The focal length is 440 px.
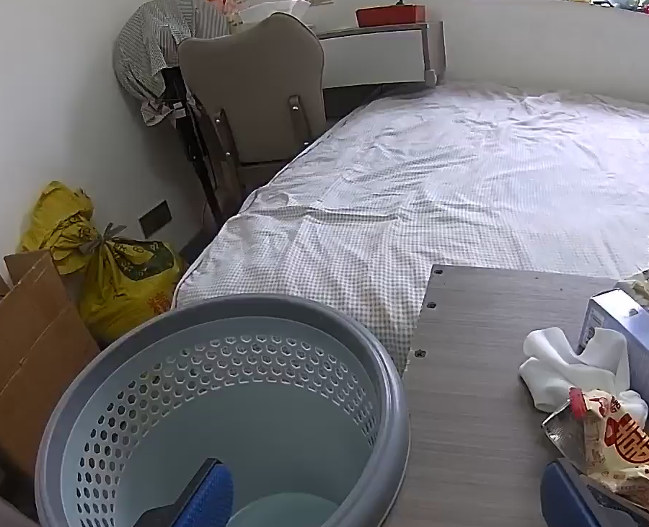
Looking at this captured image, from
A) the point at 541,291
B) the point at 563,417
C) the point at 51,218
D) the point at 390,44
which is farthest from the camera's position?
the point at 390,44

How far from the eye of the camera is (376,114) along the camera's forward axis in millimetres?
1280

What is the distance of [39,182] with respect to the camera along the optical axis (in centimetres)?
116.4

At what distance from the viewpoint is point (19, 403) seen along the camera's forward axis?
0.80 meters

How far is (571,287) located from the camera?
34.3cm

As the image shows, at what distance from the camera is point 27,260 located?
3.235 feet

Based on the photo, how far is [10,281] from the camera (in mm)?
1048

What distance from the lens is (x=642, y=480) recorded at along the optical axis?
15.8 cm

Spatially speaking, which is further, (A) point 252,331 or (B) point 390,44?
(B) point 390,44

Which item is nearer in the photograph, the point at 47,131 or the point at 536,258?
the point at 536,258

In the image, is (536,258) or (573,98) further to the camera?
(573,98)

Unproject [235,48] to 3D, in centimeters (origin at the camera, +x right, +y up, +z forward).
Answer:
(-27.2, 63.5, 117.4)

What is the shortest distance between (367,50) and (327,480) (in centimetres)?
131.9

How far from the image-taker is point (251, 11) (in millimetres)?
1253

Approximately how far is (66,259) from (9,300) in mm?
396

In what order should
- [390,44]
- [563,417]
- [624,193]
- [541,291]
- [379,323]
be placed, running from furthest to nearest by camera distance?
[390,44] > [624,193] > [379,323] > [541,291] > [563,417]

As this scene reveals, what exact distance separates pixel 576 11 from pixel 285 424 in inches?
70.78

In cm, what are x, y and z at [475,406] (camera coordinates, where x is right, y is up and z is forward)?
(9.7, -9.1, 26.2)

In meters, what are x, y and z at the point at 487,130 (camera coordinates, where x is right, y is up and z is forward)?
(0.395, 0.353, 1.045)

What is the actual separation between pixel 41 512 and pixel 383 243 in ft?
1.74

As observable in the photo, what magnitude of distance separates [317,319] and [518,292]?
0.17 meters

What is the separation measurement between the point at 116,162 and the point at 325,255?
118.4 cm

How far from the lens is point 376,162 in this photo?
930 mm
